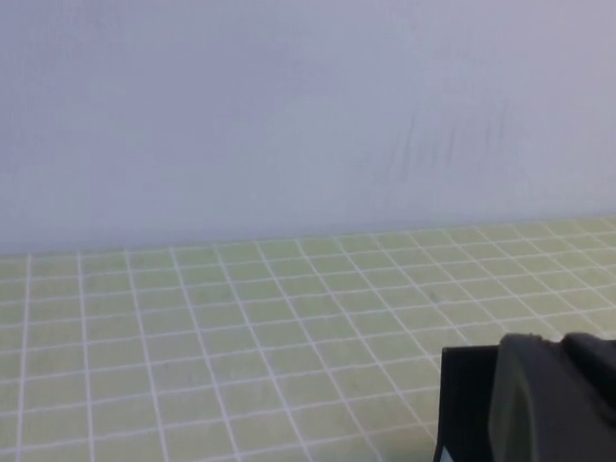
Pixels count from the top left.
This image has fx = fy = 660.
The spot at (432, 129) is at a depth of 0.761 metres.
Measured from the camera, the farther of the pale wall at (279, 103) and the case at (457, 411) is the pale wall.
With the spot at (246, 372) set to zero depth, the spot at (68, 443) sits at -0.087 metres.
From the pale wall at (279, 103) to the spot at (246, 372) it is 0.288 metres.
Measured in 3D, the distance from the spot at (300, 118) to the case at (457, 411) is 0.385 metres.
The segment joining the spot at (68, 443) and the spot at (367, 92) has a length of 0.453 metres.
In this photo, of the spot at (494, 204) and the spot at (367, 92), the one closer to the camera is the spot at (367, 92).
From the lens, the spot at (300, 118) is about 0.706 metres away.
